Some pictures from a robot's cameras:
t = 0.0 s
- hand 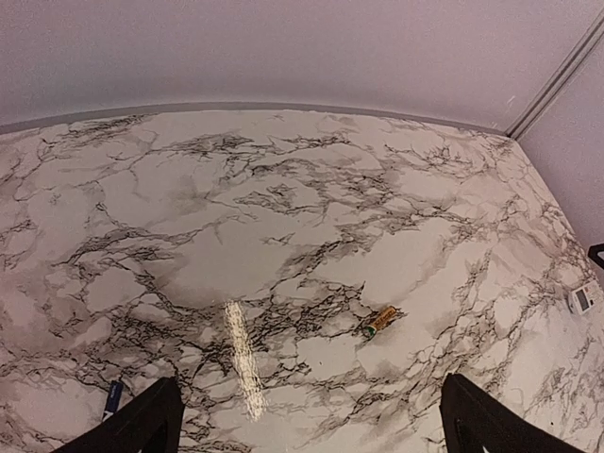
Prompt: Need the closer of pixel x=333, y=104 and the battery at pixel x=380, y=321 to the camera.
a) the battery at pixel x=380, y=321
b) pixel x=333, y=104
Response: a

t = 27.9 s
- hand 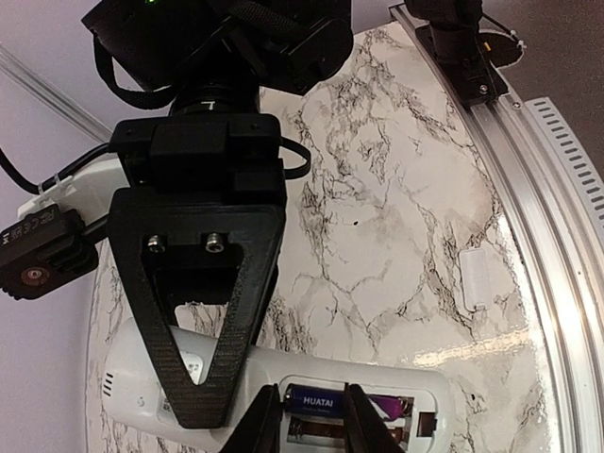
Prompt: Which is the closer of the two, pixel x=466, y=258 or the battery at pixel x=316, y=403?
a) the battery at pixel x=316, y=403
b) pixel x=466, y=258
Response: a

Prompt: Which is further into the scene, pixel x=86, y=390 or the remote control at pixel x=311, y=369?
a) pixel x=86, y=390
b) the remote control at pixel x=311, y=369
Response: a

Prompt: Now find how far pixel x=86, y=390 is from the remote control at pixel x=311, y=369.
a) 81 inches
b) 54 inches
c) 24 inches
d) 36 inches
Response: c

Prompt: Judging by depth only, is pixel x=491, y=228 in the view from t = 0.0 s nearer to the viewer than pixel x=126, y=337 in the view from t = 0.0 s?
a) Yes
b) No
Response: b

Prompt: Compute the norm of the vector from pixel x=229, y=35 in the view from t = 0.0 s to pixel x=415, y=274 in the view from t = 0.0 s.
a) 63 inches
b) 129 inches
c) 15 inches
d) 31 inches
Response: c

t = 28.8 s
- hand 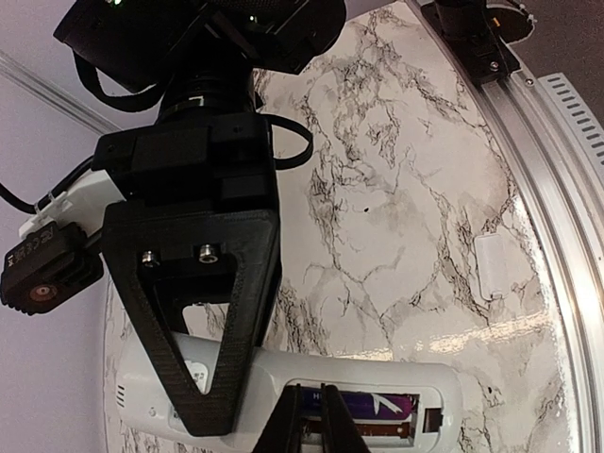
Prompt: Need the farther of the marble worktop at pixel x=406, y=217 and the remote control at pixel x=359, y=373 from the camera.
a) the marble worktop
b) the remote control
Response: a

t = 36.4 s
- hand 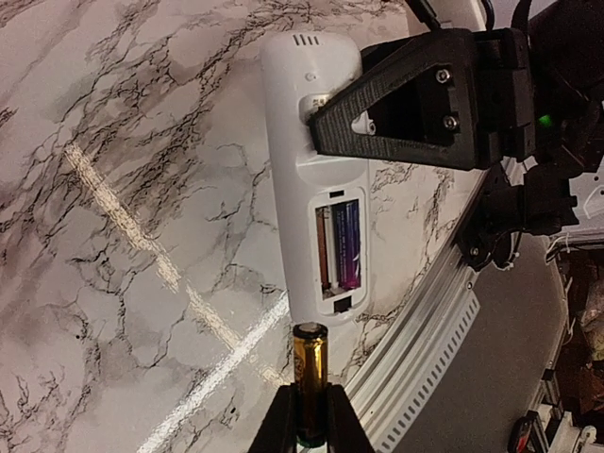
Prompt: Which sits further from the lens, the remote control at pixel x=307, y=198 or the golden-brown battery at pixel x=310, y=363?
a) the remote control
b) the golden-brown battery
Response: a

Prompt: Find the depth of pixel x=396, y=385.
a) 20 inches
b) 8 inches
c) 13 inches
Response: c

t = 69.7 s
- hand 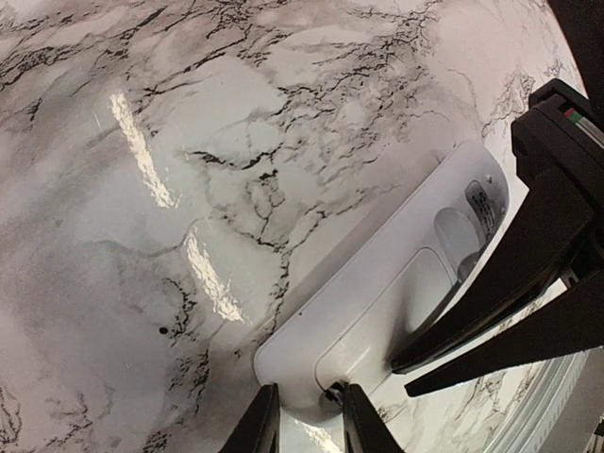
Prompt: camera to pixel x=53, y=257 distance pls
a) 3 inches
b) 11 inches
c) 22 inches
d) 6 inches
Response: a

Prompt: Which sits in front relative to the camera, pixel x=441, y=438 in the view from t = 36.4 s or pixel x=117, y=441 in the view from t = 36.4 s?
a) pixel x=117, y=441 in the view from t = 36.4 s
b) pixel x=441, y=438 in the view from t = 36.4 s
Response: a

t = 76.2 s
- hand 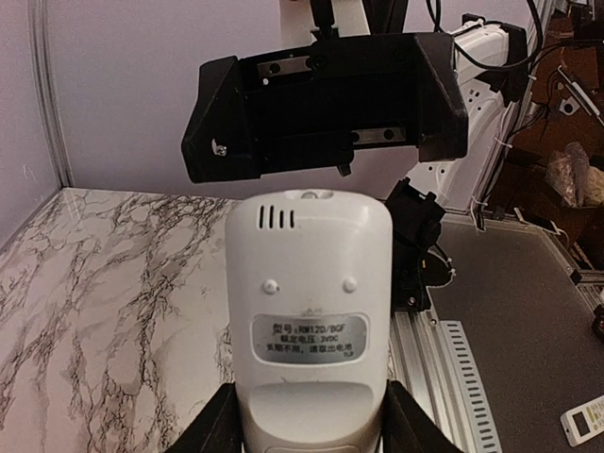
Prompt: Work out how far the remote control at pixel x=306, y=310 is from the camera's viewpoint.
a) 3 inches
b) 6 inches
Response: a

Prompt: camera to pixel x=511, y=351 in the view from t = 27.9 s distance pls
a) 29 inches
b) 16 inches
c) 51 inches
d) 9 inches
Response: d

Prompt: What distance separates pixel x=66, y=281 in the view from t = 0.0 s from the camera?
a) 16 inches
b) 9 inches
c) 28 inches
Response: b

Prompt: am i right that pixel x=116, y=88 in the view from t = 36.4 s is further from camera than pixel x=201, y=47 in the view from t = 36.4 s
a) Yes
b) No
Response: b

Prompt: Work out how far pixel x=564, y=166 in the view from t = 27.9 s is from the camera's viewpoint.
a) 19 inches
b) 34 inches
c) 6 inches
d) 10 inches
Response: d

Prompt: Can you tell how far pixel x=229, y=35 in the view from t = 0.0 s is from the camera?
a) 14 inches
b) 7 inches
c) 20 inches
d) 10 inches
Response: a

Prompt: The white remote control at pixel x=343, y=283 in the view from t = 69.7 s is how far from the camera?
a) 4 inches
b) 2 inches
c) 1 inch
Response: a

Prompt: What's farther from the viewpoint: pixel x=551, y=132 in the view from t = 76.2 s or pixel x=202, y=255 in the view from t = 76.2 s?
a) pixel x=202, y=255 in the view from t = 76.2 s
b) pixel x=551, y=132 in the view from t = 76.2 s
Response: b

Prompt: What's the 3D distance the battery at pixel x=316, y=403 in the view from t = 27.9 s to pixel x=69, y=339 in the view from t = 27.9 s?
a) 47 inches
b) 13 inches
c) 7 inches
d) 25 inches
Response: d

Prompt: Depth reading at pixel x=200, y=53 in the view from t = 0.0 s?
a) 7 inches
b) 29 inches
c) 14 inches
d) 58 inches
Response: c

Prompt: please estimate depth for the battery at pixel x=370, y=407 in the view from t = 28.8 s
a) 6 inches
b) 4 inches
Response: b

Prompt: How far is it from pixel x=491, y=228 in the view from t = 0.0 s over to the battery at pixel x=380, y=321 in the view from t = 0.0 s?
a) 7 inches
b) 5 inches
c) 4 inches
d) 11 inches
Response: d

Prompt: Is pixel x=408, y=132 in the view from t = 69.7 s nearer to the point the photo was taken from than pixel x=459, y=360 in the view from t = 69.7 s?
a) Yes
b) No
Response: b

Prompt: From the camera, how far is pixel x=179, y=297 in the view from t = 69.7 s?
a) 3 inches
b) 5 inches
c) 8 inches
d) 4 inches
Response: d

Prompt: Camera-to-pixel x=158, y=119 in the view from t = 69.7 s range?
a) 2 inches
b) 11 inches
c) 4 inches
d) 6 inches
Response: c

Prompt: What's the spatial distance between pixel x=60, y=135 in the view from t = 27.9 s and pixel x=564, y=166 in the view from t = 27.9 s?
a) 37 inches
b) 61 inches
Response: a

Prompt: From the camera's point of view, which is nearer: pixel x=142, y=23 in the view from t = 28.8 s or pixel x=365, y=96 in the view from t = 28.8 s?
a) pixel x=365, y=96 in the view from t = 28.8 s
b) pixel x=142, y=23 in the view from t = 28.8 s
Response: b

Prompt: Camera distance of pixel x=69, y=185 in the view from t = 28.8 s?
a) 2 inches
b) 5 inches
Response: b

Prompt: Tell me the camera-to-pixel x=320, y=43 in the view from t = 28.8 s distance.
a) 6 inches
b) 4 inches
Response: a

